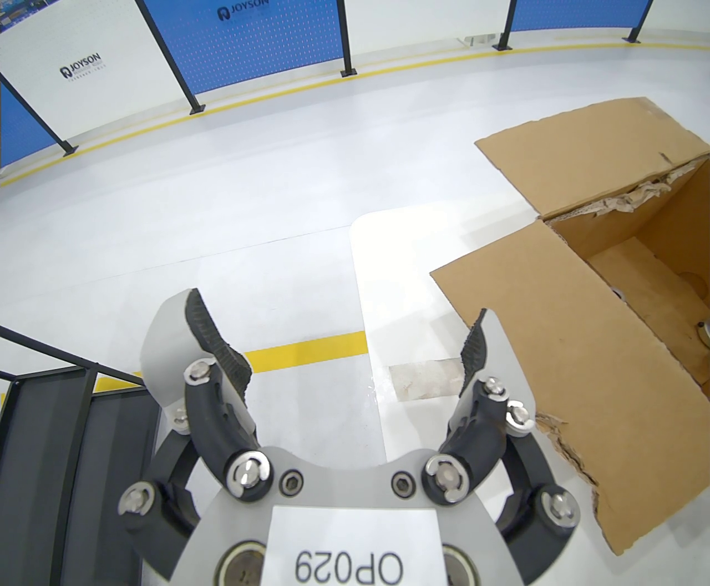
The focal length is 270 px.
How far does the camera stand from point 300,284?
1.240m

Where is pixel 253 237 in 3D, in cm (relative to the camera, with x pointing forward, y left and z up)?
(143.3, 49.5, 34.3)

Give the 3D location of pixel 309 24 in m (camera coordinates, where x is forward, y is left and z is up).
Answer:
(2.009, 0.285, 2.245)

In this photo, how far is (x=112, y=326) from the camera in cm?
126.1

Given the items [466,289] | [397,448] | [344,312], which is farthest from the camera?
[344,312]

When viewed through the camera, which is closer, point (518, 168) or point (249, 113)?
point (518, 168)

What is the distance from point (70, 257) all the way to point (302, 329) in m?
1.662

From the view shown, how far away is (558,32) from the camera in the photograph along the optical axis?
226.3cm

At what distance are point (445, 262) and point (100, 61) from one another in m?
3.258

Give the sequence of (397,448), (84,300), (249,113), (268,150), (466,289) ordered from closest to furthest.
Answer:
(466,289) < (397,448) < (84,300) < (268,150) < (249,113)

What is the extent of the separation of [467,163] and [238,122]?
1846mm

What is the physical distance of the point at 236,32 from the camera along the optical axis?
1.971 metres

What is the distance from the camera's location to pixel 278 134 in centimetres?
195.8

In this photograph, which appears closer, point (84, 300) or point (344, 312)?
point (344, 312)

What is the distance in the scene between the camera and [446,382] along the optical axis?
0.336 m

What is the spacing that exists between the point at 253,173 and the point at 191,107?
4.811 ft

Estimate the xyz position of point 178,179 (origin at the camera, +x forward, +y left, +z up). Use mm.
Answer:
(1823, 1175, 859)

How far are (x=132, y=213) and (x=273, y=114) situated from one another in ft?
4.397

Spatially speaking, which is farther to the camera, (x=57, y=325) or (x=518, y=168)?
(x=57, y=325)

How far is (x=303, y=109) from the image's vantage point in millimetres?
2107

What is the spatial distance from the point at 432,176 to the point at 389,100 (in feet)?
3.272

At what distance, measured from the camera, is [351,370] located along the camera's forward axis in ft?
3.329

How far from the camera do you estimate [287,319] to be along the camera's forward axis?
1.157 meters
